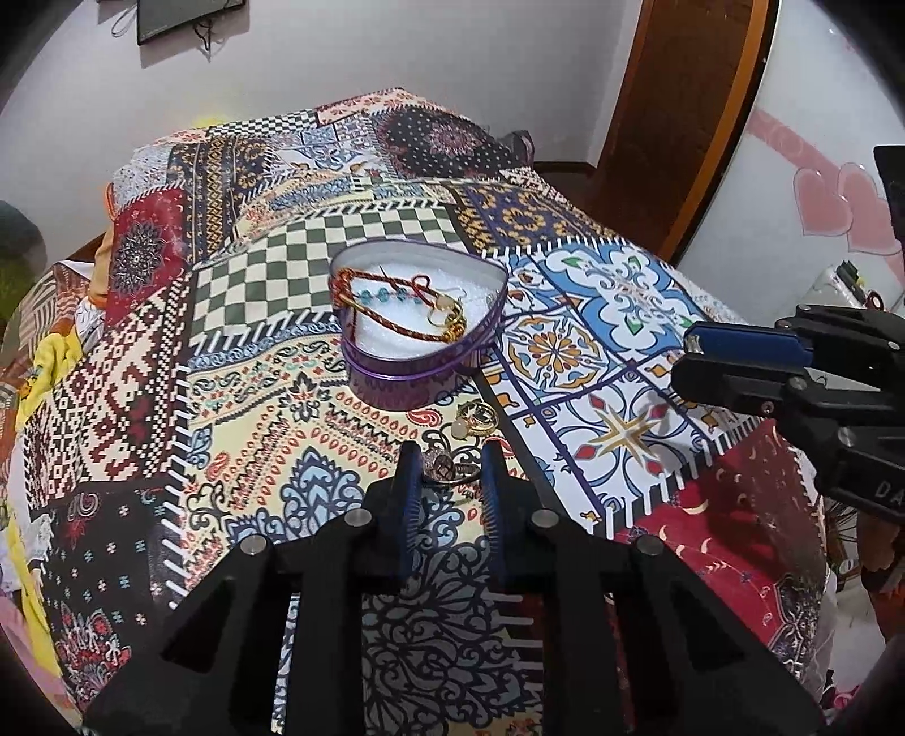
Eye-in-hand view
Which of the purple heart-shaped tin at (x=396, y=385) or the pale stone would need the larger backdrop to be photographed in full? The purple heart-shaped tin
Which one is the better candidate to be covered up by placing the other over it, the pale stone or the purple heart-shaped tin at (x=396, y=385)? The pale stone
